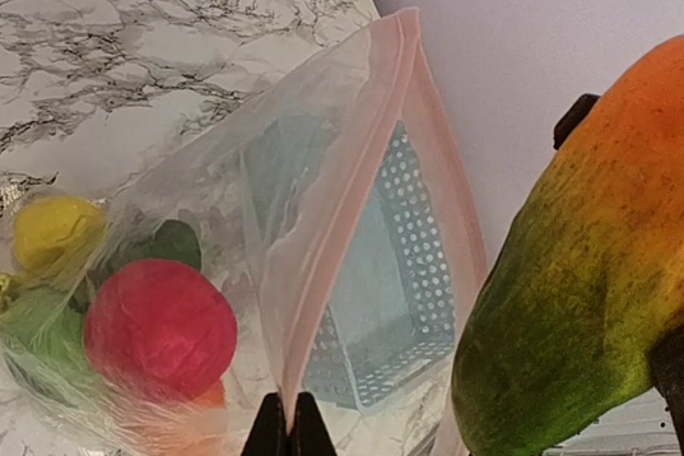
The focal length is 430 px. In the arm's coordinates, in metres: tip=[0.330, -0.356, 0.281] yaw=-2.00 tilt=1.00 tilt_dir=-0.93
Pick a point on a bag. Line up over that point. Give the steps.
Bag: pixel (182, 340)
Spot straight below the gripper: (134, 378)
Gap right in the picture ≈ 0.017 m
Gap up in the picture ≈ 0.021 m
Picture right, in the arm's axes = (cos(yaw), sin(yaw)) = (cos(-2.00), sin(-2.00)) = (-0.416, -0.909)
Picture up, in the arm's axes = (-sin(yaw), cos(yaw)) = (0.909, -0.416)
Move = gap right × picture right + gap up × picture up = 0.017 × (-0.416, -0.909) + 0.021 × (0.909, -0.416) = (0.012, -0.024) m
Goal = tip + move = (0.330, -0.356) + (0.012, -0.024) = (0.342, -0.380) m
Distance to move = √(0.012² + (-0.024)²) = 0.027 m
Lined up before moving (within 0.02 m)? 0.027 ≥ 0.02, so no
